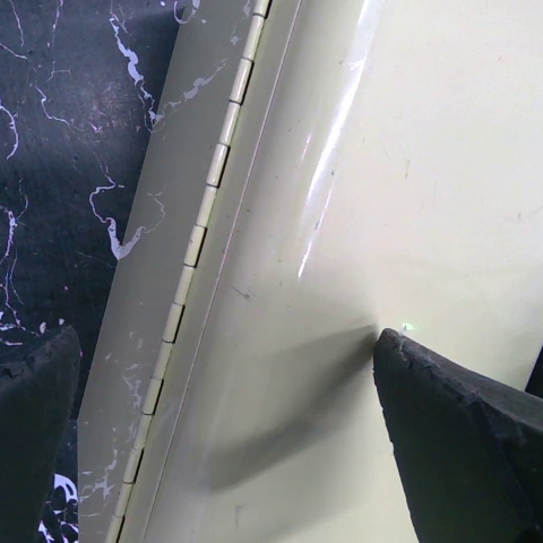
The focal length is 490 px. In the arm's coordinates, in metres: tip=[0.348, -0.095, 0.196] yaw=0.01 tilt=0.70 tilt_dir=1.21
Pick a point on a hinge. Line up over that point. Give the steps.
Hinge: pixel (198, 243)
Spot straight below the gripper: (224, 334)
Error right in the image ≈ -0.007 m
Error up in the image ≈ 0.028 m
Image right, in the arm's axes = (cos(yaw), sin(yaw)) = (cos(0.01), sin(0.01)) = (1.000, 0.010)
Image up, in the arm's axes = (-sin(yaw), cos(yaw)) = (-0.010, 1.000)
Move = error right * image right + error up * image up = -0.007 * (1.000, 0.010) + 0.028 * (-0.010, 1.000) = (-0.007, 0.028) m
Goal = tip + move = (0.348, -0.095) + (-0.007, 0.028) = (0.341, -0.067) m
Distance to move = sqrt((-0.007)^2 + 0.028^2) = 0.029 m
Lined up already (within 0.02 m)? 0.029 >= 0.02, so no
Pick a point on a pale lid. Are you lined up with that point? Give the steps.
Pale lid: pixel (440, 171)
Spot straight below the gripper: (224, 334)
Error right in the image ≈ 0.062 m
Error up in the image ≈ 0.049 m
Image right, in the arm's axes = (cos(yaw), sin(yaw)) = (cos(0.01), sin(0.01)) = (1.000, 0.010)
Image up, in the arm's axes = (-sin(yaw), cos(yaw)) = (-0.010, 1.000)
Move = error right * image right + error up * image up = 0.062 * (1.000, 0.010) + 0.049 * (-0.010, 1.000) = (0.062, 0.050) m
Goal = tip + move = (0.348, -0.095) + (0.062, 0.050) = (0.410, -0.045) m
Distance to move = sqrt(0.062^2 + 0.050^2) = 0.080 m
Lined up (within 0.02 m)? 0.080 >= 0.02, so no
